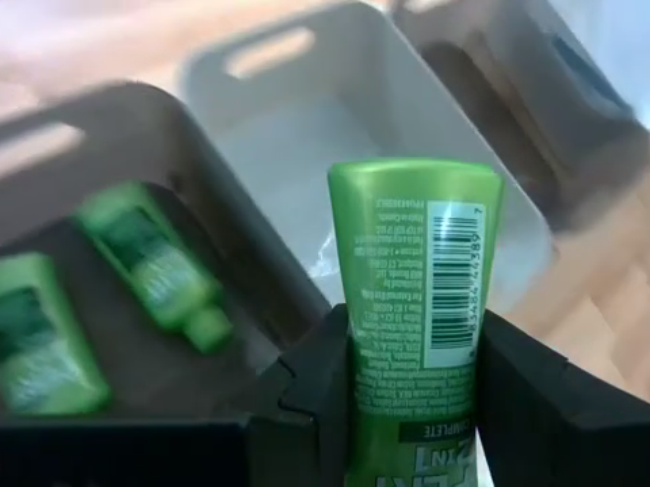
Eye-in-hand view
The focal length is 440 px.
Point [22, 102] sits 27.1 cm from the camera.
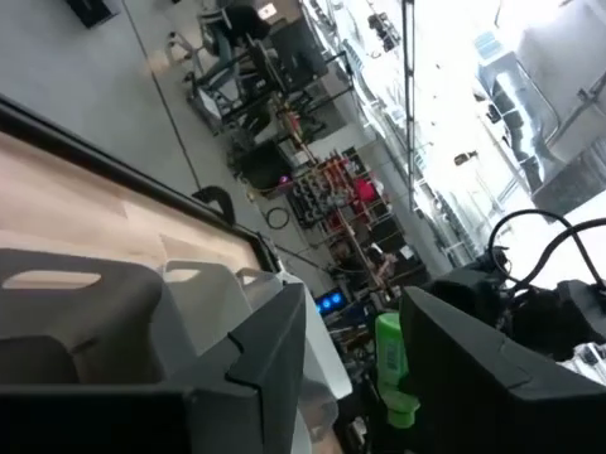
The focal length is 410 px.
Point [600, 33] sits 232.5 cm from the camera.
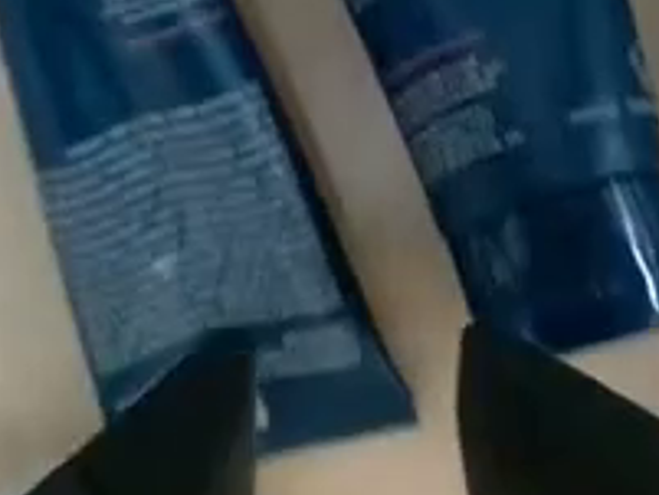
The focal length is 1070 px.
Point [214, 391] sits 9.1 cm from the camera.
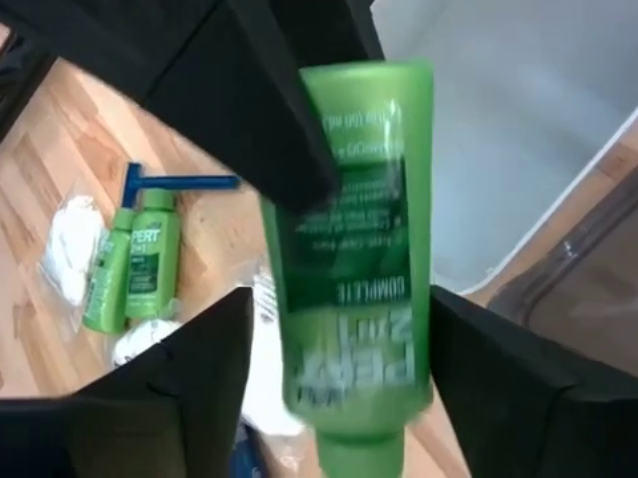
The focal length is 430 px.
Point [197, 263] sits 32.5 cm from the camera.
